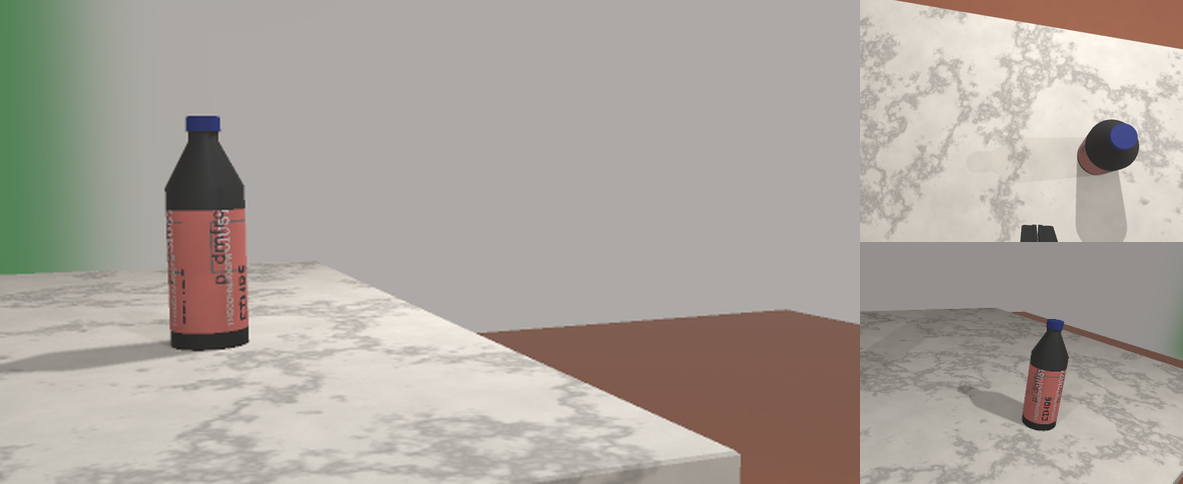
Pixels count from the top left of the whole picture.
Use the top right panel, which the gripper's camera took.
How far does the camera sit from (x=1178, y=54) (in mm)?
560

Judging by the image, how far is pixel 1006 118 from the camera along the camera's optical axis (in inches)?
22.15

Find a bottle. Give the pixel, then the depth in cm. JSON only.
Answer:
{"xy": [1108, 147], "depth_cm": 36.0}

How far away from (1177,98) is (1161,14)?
47.97 inches

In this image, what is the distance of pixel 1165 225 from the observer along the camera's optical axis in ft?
1.621

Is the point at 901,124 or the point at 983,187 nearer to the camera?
the point at 983,187

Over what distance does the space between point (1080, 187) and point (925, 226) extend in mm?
289

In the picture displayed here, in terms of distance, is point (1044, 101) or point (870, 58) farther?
point (870, 58)

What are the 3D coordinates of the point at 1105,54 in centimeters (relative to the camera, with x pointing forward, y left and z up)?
(57.4, -16.4, 12.9)

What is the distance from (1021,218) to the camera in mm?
518

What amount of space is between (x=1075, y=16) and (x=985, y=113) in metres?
1.216

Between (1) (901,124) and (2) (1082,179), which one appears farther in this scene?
(1) (901,124)

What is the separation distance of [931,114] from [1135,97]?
0.394m

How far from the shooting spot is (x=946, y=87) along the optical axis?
0.590 metres

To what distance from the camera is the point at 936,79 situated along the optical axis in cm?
59.6

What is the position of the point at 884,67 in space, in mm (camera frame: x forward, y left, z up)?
(612, 287, 111)

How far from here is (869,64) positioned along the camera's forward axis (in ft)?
2.026

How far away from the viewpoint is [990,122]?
564 millimetres
